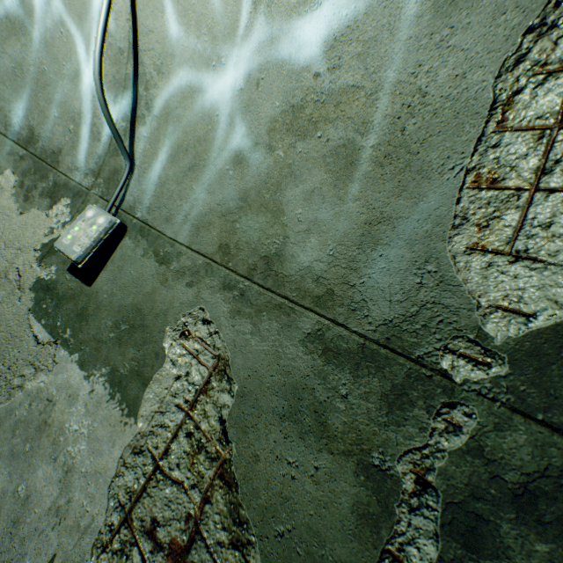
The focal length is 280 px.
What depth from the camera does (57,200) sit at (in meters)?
2.26

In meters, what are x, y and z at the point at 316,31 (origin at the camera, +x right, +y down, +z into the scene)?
(0.15, -1.07, 1.20)

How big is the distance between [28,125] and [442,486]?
3496 millimetres

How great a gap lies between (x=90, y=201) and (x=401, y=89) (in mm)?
2246

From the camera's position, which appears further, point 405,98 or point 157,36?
point 157,36

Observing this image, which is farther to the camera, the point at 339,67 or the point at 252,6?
the point at 252,6

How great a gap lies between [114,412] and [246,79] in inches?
74.9

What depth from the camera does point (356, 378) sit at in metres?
1.00

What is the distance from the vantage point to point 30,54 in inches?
86.7

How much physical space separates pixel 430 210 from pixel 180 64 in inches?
68.7

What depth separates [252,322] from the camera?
136 centimetres

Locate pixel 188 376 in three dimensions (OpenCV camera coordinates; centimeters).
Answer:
(-47, 47, 141)

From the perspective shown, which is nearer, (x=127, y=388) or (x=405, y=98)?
(x=405, y=98)

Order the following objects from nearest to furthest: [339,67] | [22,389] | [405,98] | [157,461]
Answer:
[405,98], [339,67], [157,461], [22,389]

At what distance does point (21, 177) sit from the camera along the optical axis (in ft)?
7.65

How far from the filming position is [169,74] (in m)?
1.80

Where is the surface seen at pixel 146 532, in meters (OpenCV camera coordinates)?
(-0.55, 1.03, 1.16)

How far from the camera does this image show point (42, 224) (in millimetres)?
2234

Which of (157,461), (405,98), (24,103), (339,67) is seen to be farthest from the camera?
(24,103)

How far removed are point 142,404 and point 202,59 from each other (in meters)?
1.95

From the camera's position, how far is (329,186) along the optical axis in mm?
1233

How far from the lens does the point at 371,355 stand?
1.00 meters

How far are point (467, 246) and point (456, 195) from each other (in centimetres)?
17
